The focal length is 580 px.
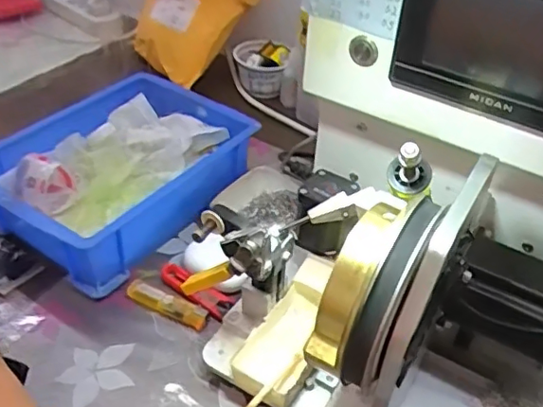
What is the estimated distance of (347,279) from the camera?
0.316m

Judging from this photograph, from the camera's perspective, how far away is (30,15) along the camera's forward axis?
1.072 m

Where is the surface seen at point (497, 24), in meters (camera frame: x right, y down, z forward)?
(0.164, -0.130, 0.412)

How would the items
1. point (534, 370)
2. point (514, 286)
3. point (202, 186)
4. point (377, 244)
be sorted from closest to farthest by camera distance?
point (377, 244) < point (514, 286) < point (534, 370) < point (202, 186)

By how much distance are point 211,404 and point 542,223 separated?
288mm

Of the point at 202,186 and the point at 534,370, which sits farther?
the point at 202,186

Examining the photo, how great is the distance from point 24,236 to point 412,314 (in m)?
0.431

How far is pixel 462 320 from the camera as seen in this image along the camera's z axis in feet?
1.573

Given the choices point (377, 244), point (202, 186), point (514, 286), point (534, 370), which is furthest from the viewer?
point (202, 186)

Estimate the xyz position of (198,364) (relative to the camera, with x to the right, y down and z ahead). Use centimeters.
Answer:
(-5.9, 13.2, 47.6)

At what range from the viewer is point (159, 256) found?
583 mm

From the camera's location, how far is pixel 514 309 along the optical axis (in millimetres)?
392

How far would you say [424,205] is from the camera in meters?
0.325

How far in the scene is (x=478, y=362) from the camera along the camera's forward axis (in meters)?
0.465

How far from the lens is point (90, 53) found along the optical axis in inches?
37.48

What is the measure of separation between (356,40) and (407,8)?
1.60 inches

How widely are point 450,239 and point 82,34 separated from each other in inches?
40.00

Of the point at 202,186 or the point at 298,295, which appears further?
the point at 202,186

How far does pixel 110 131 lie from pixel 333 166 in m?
0.276

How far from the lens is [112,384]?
1.546 feet

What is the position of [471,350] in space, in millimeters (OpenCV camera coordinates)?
(163, 120, 467)

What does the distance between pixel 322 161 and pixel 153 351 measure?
21.8 cm

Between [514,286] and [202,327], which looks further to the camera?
[202,327]
